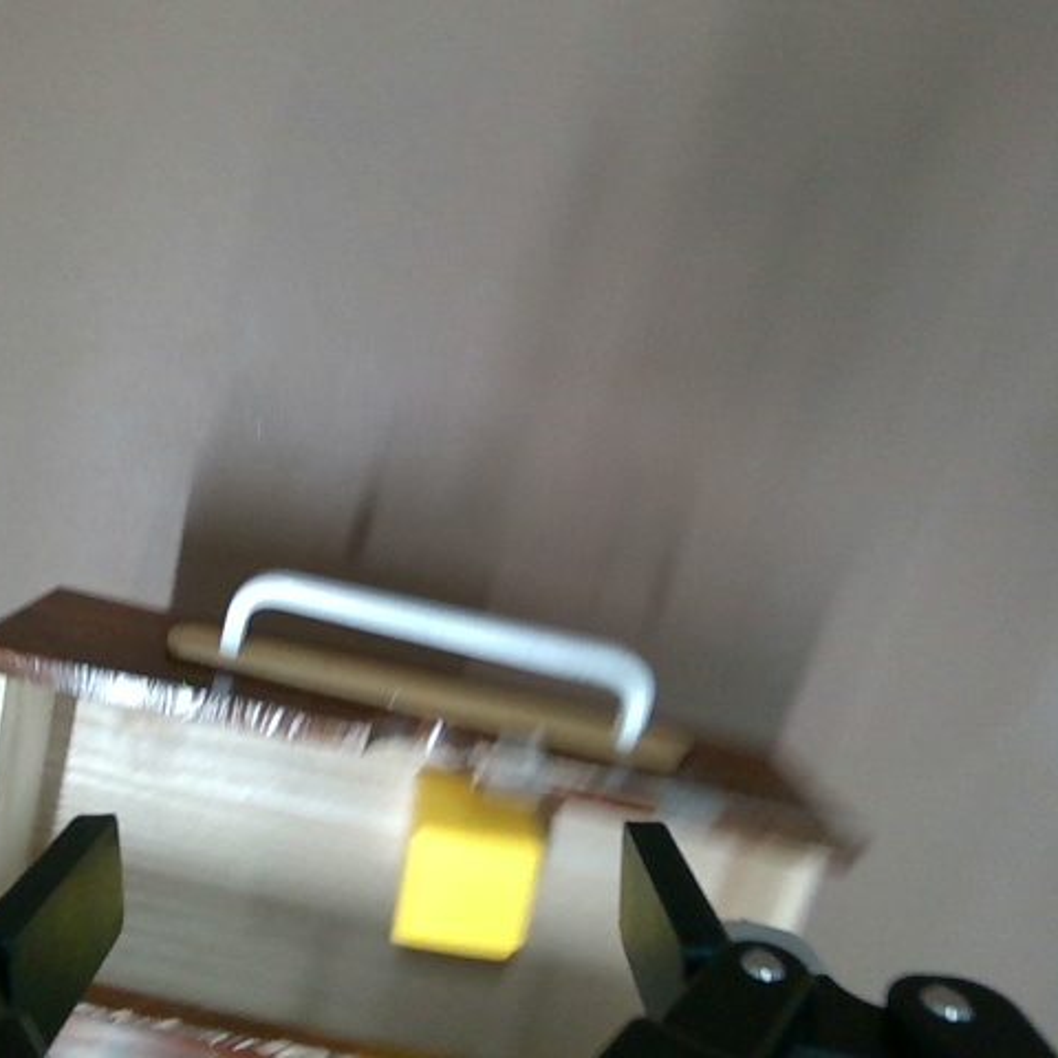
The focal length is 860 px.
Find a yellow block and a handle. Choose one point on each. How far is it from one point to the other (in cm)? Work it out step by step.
Yellow block: at (477, 847), depth ≈ 33.8 cm
Handle: at (578, 660), depth ≈ 33.1 cm
Offset in the image plane ≈ 8.5 cm
Depth offset = 33.8 - 33.1 = 0.7 cm
Total distance = √(offset in the image plane² + depth offset²) = √(8.5² + 0.7²) = 8.5 cm
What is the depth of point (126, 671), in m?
0.301
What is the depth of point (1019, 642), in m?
0.483
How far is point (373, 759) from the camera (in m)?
0.378
